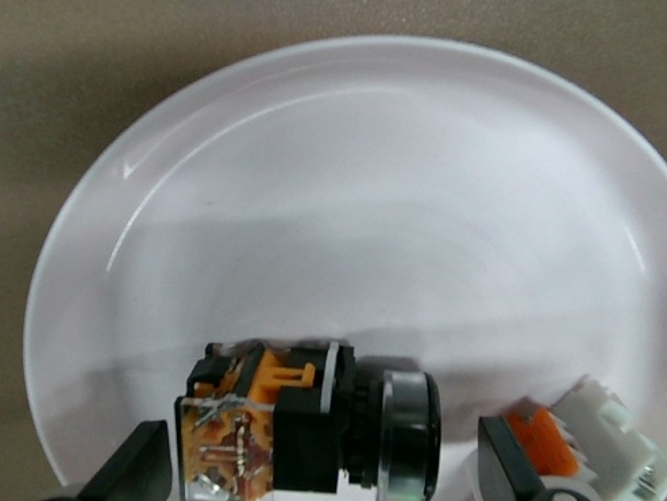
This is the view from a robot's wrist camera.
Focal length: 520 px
[request] Gripper-to-orange switch near (x=308, y=420) alignment offset, please. (Unit: cm)
[reply] Left by 0.2 centimetres, up by 1.9 centimetres
[request] What distance separates the orange switch near (x=308, y=420) from the camera (cm)?
[reply] 12.8 centimetres
